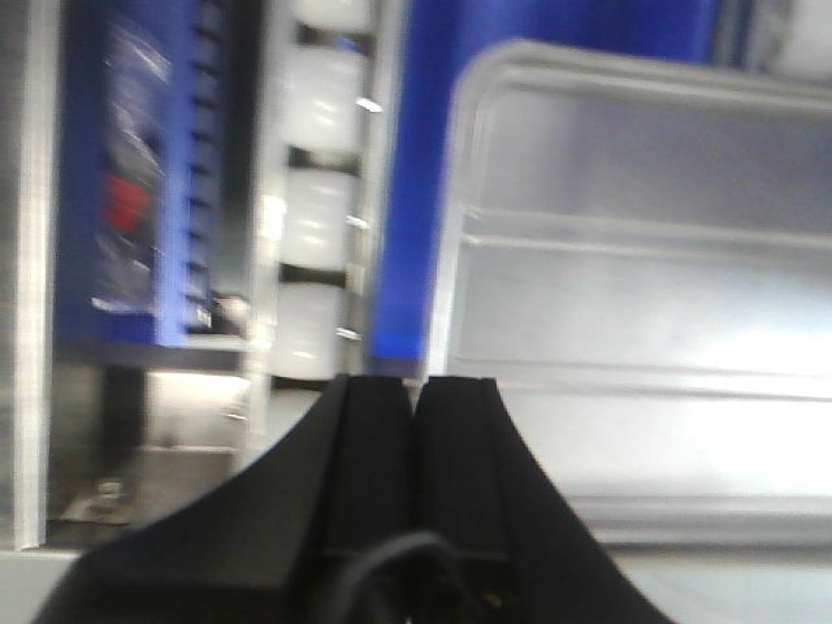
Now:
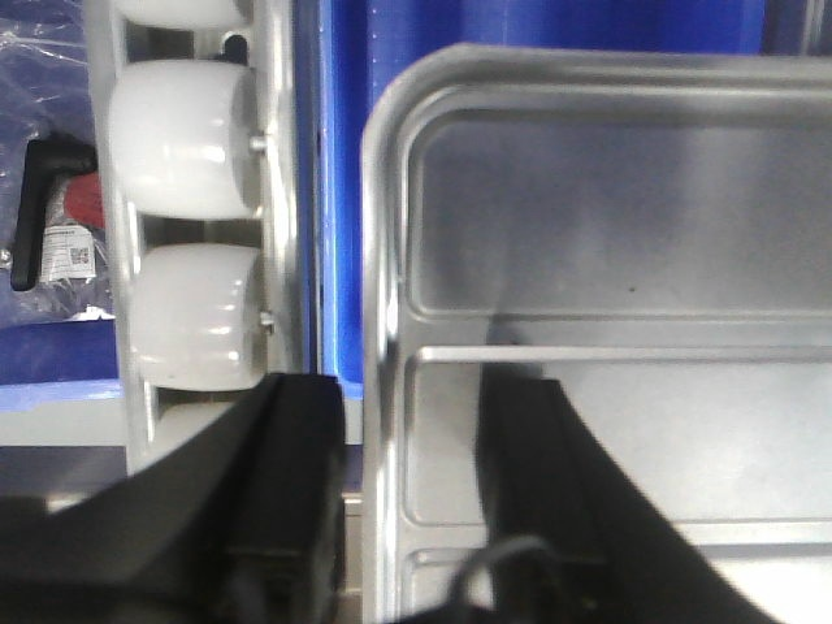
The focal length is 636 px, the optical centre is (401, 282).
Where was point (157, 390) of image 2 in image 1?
[279, 267]
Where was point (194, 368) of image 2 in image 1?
[313, 246]
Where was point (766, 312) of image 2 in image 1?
[679, 231]
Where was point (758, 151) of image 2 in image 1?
[675, 126]
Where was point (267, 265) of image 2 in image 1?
[362, 186]
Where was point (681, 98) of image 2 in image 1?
[631, 88]
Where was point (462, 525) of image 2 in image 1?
[481, 363]
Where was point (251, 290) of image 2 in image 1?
[353, 199]
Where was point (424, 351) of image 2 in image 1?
[469, 237]
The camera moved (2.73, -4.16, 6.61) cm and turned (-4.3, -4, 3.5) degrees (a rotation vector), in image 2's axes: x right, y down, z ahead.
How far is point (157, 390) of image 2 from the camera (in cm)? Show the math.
Match in image 1: (279, 267)
Lens distortion: small
With the camera's turn undone = (279, 267) rotated by (4.3, 4, -3.5) degrees = (322, 226)
Shift in x = 322 - 157 = 165 px
Pixels from centre = 322 - 401 = -79 px
Depth = (focal length * move right - pixels from centre * move ahead) / shift = (636 * 2.73 - (-79) * 6.61) / 165 = (1736.28 - (-522.19)) / 165 = 2258.47 / 165 = 13.7 cm
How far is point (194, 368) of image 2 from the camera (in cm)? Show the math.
Match in image 1: (313, 246)
Lens distortion: small
With the camera's turn undone = (313, 246) rotated by (4.3, 4, -3.5) degrees = (354, 202)
Shift in y = 202 - 368 = -166 px
Pixels from centre = 202 - 282 = -80 px
Depth = (focal length * move down - pixels from centre * move ahead) / shift = (636 * (-4.16) - (-80) * 6.61) / (-166) = (-2645.76 - (-528.8)) / (-166) = -2116.96 / (-166) = 12.8 cm
